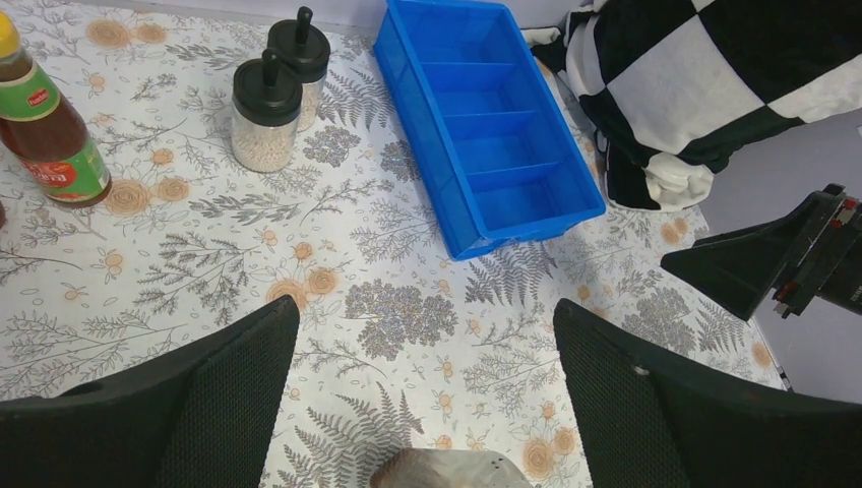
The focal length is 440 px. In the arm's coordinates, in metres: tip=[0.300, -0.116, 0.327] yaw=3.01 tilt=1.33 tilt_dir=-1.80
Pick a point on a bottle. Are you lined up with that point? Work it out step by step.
Bottle: pixel (43, 129)
Spot straight below the gripper: (302, 400)
Error right in the picture: about -0.217 m
Error up in the picture: about 0.161 m
Picture right, in the arm's axes = (cos(yaw), sin(yaw)) = (cos(3.01), sin(3.01)) = (-0.991, 0.131)
Picture up, in the arm's axes = (-sin(yaw), cos(yaw)) = (-0.131, -0.991)
Move = error right * picture right + error up * picture up = -0.217 * (-0.991, 0.131) + 0.161 * (-0.131, -0.991) = (0.194, -0.188) m
Goal = tip + move = (0.300, -0.116) + (0.194, -0.188) = (0.494, -0.304) m
Length of the move = sqrt(0.194^2 + (-0.188)^2) = 0.270 m
Lined up (within 0.02 m)? 0.270 >= 0.02, so no
